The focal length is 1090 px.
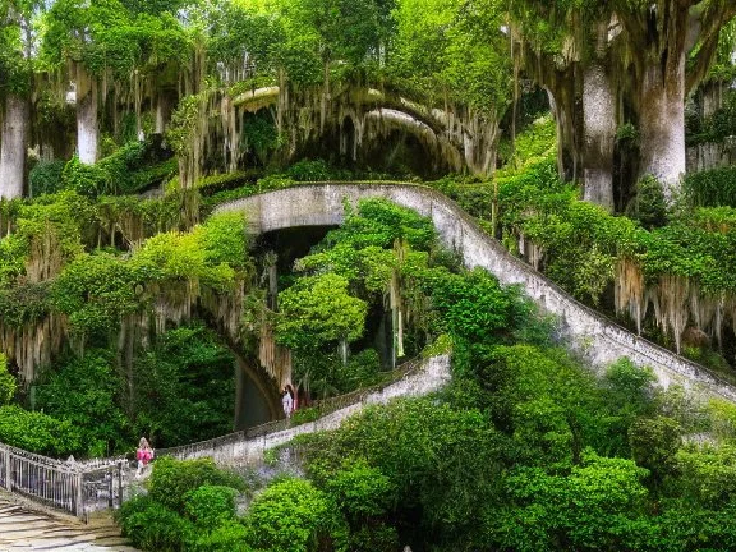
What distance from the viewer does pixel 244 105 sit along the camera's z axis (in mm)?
34643

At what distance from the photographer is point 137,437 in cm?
2966

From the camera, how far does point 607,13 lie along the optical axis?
29684 millimetres

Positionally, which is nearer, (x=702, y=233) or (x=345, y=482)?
(x=345, y=482)

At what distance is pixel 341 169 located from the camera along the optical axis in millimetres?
36496

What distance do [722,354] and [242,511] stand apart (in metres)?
13.5

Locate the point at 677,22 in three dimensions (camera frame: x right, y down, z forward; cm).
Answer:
(822, -674, 2929)

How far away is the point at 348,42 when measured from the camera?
37.1 m

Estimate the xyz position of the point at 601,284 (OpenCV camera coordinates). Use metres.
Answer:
(5.66, 0.20, 26.72)

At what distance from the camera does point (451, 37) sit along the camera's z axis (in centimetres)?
3634

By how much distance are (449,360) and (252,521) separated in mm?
6949

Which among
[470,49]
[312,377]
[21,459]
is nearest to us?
[21,459]

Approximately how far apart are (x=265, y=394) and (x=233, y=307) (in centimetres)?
282

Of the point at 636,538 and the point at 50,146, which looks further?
the point at 50,146

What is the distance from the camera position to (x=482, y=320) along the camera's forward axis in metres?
25.8

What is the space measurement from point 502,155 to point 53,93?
52.8ft

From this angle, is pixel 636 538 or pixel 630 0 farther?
pixel 630 0

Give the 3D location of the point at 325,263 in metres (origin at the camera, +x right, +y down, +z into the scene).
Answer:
(-1.07, -0.30, 27.07)

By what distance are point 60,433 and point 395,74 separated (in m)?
16.4

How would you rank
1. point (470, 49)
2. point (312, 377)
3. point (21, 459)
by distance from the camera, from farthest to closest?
1. point (470, 49)
2. point (312, 377)
3. point (21, 459)

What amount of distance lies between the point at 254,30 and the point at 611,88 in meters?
11.6

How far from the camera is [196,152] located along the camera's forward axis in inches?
1323

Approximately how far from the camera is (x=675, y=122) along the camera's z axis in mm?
30254
